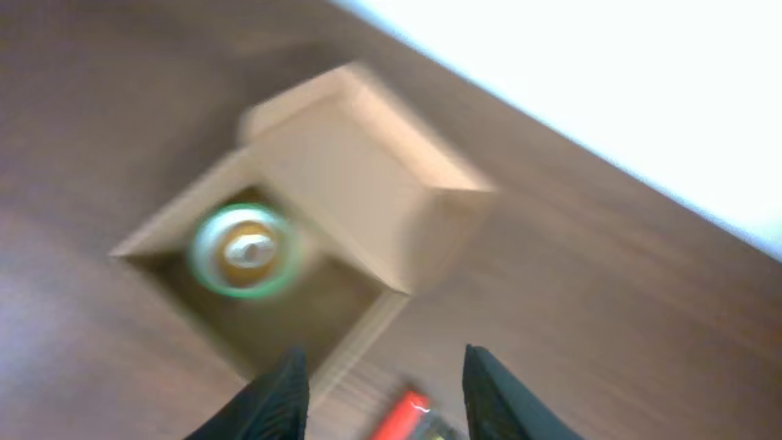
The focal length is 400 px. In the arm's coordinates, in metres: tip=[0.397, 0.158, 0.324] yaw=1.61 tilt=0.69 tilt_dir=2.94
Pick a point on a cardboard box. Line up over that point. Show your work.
Cardboard box: at (340, 160)
Spot straight below the gripper: (325, 326)
Gap right in the image ≈ 0.003 m
Gap up in the image ≈ 0.155 m
Image right, in the arm's axes = (cos(yaw), sin(yaw)) = (cos(1.61), sin(1.61)) = (-0.039, 0.999)
Image up, in the arm's axes = (-sin(yaw), cos(yaw)) = (-0.999, -0.039)
Move = gap right × image right + gap up × image up = 0.003 × (-0.039, 0.999) + 0.155 × (-0.999, -0.039) = (-0.155, -0.003) m
New position = tip + move = (0.397, 0.158) + (-0.155, -0.003) = (0.242, 0.155) m
Length of the move = √((-0.155)² + (-0.003)²) = 0.155 m
Lined up to begin with (within 0.02 m)? 0.155 ≥ 0.02, so no
